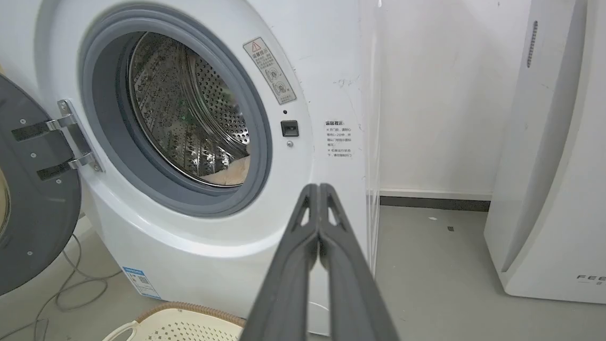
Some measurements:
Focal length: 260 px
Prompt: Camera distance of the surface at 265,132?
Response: 364 mm

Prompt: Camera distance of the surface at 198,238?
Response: 529 mm

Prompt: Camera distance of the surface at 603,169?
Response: 371 mm

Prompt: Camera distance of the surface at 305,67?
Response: 287 mm

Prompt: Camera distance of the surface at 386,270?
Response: 697 mm

